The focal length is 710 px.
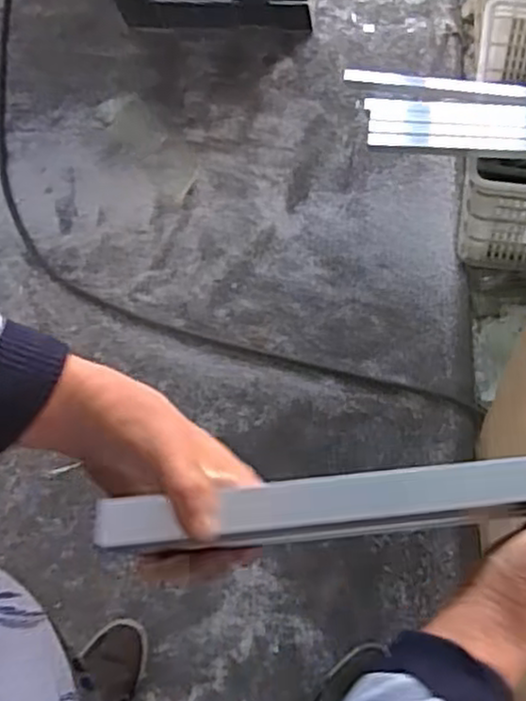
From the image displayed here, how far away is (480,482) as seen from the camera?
0.433 m

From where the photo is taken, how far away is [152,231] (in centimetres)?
172.2

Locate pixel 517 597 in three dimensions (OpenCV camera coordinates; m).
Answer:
(0.148, 0.140, 0.403)

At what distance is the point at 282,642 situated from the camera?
4.433 feet

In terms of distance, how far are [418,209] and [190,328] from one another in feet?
1.926

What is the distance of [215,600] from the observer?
4.651 ft

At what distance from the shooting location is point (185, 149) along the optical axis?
1801 mm

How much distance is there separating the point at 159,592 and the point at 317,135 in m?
1.089

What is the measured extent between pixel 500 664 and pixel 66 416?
29.6cm

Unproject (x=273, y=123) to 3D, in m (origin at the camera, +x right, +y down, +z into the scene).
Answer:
(0.039, -0.587, 1.797)

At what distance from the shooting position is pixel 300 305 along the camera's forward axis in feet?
5.223

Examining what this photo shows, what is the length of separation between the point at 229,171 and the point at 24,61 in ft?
2.286

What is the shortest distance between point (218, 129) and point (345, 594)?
1139 millimetres

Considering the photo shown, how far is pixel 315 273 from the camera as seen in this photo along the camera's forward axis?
1618mm

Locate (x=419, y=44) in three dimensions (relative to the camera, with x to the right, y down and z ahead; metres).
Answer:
(0.433, -0.847, 1.837)

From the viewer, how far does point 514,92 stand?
1342mm

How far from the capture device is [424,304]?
5.043 ft

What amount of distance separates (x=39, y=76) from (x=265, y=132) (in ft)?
2.124
